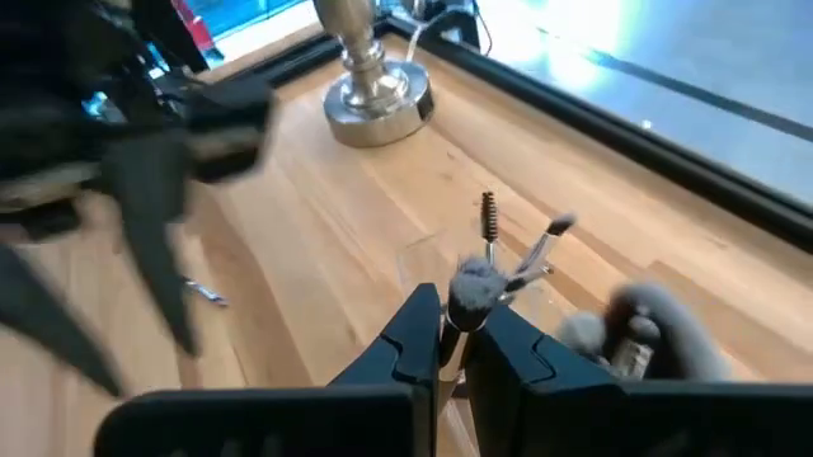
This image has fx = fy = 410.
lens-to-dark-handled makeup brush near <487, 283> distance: 7.4 cm
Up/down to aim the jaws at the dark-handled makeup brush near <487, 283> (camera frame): Up
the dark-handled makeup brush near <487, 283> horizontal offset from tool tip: Right 0.3 cm
